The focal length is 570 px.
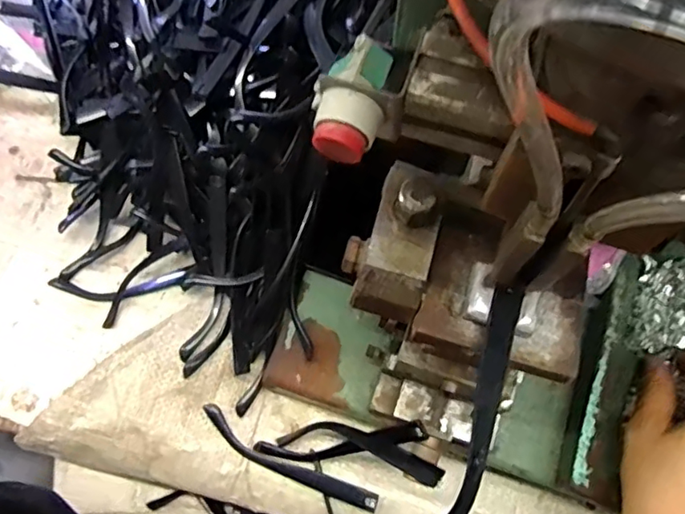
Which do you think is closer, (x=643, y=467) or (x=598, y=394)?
(x=643, y=467)

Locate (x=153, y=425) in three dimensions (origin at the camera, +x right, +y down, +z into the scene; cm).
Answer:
(-14.1, 12.6, 43.3)

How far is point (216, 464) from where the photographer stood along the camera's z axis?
433 millimetres

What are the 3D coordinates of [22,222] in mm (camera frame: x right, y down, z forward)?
(-294, -32, 537)

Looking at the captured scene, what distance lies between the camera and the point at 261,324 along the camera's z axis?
45.4 centimetres

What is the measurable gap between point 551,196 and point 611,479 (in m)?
0.27

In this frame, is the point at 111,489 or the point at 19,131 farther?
the point at 19,131

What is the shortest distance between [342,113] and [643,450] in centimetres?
28.4

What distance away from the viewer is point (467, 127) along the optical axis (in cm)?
21.4

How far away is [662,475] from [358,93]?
0.29 meters

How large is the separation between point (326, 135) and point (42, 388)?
0.39 meters

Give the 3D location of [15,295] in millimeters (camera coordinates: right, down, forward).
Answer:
(-285, 34, 509)

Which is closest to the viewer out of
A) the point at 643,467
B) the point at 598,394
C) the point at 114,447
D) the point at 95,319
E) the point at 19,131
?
the point at 643,467

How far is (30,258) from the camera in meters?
0.52

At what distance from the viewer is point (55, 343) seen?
0.49 meters

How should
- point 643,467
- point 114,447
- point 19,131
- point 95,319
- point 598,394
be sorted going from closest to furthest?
point 643,467
point 598,394
point 114,447
point 95,319
point 19,131

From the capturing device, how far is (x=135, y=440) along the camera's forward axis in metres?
0.43

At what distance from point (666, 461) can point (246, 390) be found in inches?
11.56

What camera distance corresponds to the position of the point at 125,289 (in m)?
0.50

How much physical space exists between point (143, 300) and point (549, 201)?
1.315 feet

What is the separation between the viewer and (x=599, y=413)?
386 millimetres

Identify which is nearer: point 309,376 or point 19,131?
point 309,376

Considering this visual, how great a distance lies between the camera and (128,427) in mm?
432
